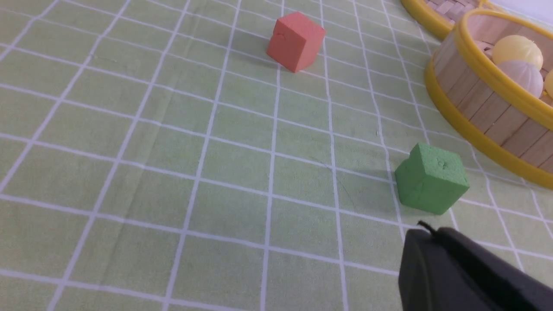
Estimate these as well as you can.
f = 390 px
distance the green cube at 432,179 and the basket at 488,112 0.135 metres
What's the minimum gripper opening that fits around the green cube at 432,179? 0.052 metres
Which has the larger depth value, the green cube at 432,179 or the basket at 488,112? the basket
